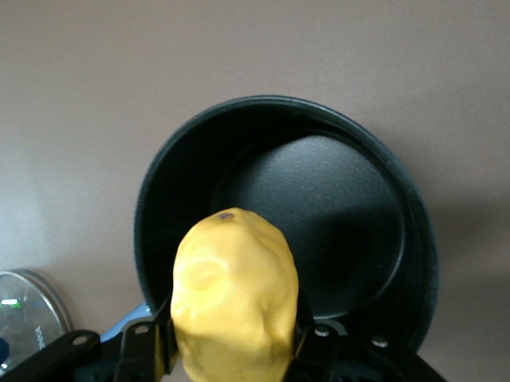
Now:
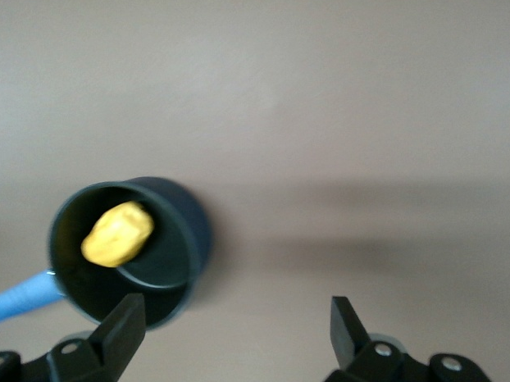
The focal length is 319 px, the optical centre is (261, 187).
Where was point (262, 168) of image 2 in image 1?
[468, 52]
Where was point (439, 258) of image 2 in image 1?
out of view
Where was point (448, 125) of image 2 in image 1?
out of view
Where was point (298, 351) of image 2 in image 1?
out of view
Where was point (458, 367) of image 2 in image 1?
on the gripper
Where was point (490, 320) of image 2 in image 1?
out of view
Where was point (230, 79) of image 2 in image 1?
out of view
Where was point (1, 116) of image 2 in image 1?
[71, 114]
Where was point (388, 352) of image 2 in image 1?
on the gripper
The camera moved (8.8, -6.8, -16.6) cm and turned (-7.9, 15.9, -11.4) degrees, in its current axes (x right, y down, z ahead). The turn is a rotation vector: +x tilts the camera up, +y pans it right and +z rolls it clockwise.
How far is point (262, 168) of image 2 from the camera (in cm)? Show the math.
Match in image 1: (468, 52)
Lens distortion: small
Corrected for the turn = (468, 52) rotated by (7.9, -15.9, 11.4) degrees = (391, 53)
Disparity in x = 391 − 262 = 129 px
Pixels from centre = 391 − 261 = 130 px
Depth = (focal length × move right − pixels from centre × move ahead) / disparity = (319 × 8.8 − 130 × (-16.6)) / 129 = (2807.2 − (-2158)) / 129 = 4965.2 / 129 = 38.5 cm
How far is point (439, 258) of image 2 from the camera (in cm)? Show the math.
Match in image 1: out of view, so can't triangulate
Depth by eye ≈ 37.2 cm
